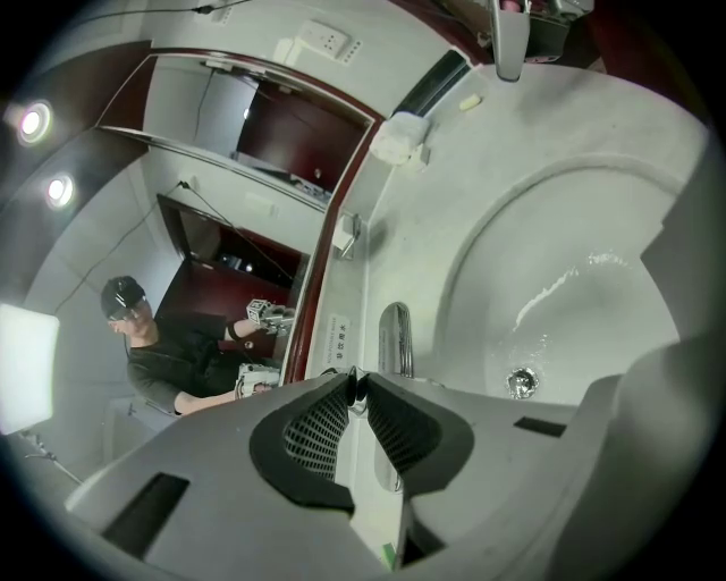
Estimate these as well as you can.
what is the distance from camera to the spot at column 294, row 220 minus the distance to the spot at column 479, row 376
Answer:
The spot at column 294, row 220 is 70.5 cm farther back.
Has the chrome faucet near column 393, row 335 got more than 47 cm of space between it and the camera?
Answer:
No.
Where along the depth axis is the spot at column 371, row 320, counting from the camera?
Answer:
Roughly 32.3 cm.
